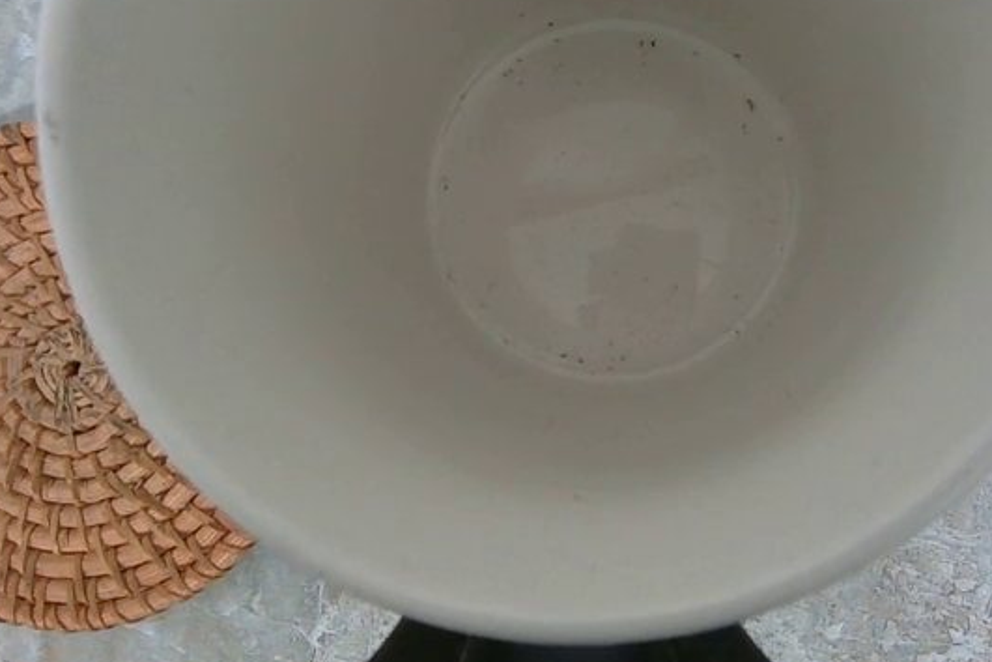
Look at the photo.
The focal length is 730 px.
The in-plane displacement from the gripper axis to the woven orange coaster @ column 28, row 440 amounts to 11.2 centimeters to the left and 2.5 centimeters down.
